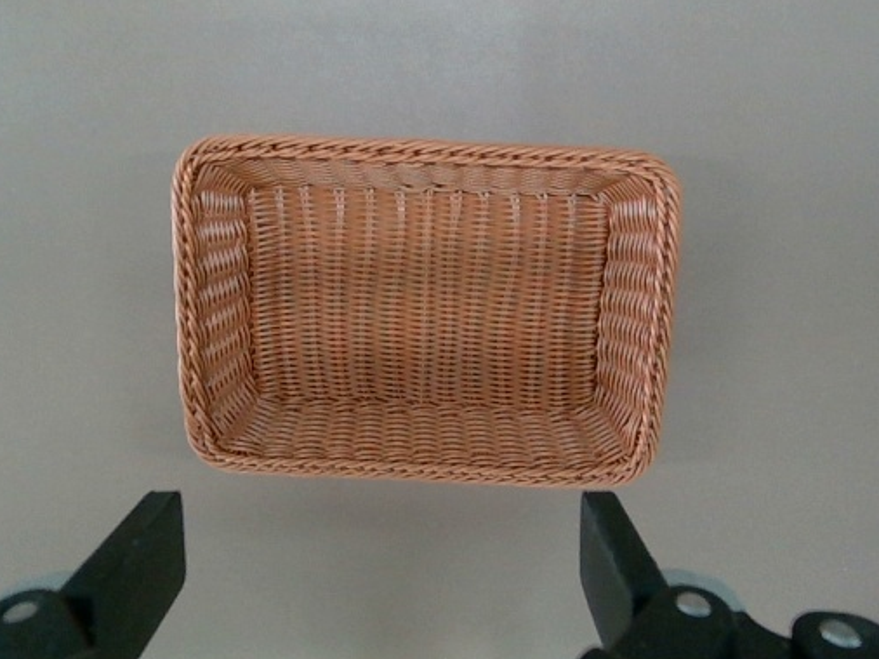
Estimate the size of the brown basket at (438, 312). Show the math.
Actual size ~ 34.1 cm
Opposite edges: (177, 299), (668, 321)
Apparent size = sqrt((668 - 177)**2 + (321 - 299)**2) = 491 px
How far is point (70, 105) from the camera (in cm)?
50.8
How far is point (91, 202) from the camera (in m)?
0.522
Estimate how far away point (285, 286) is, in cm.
52.5
